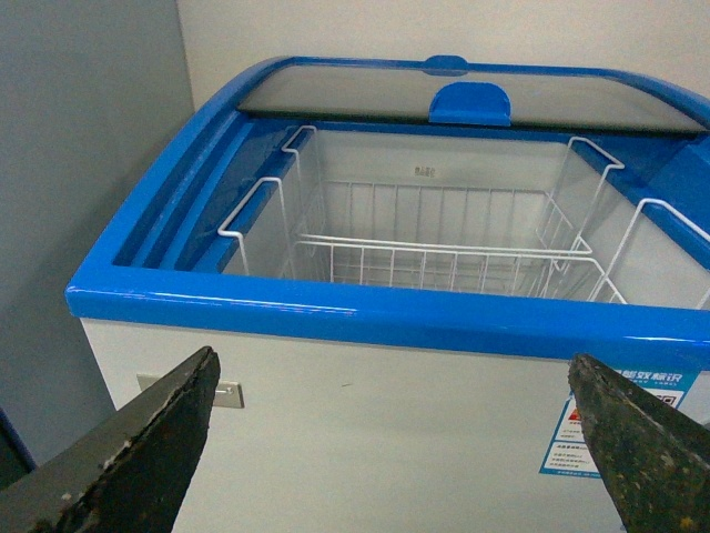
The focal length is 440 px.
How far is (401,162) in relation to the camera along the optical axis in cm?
72.1

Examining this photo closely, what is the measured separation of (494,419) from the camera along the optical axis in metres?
0.285

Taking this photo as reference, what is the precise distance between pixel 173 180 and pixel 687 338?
0.360 m

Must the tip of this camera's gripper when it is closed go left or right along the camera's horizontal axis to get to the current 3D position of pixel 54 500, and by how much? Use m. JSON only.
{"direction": "left", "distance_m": 0.048}

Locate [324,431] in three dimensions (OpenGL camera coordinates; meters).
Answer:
(-0.021, -0.110, -0.305)

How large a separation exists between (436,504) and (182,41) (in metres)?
0.758

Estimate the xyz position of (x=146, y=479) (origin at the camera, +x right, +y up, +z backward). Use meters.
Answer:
(-0.034, -0.034, -0.072)

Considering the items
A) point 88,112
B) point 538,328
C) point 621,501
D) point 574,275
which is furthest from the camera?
point 574,275

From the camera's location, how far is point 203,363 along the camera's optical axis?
90 millimetres

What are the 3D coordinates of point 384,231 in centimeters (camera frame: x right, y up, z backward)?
(5.4, 7.3, -79.5)

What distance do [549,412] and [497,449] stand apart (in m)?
0.046

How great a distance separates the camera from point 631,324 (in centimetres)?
24.8

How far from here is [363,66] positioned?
61.6cm

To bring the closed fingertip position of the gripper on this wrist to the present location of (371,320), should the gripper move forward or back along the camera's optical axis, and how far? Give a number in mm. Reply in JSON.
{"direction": "forward", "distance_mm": 147}

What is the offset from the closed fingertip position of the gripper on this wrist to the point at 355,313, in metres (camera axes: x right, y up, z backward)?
(-0.008, -0.002, -0.147)

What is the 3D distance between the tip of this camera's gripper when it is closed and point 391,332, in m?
0.151

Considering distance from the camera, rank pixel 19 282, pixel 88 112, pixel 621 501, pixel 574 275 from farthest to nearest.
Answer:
pixel 574 275 > pixel 88 112 > pixel 19 282 > pixel 621 501

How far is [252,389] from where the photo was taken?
0.953ft

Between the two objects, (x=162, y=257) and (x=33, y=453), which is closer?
(x=162, y=257)

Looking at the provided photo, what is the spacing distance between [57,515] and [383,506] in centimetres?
33.2

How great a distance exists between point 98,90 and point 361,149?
370 mm

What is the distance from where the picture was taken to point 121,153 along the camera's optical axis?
0.559 meters

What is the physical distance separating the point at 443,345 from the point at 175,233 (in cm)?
21.4

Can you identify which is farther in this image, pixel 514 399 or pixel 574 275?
pixel 574 275

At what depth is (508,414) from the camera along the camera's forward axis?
0.283 meters

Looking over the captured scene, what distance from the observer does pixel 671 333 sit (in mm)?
244

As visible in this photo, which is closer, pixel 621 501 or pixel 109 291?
pixel 621 501
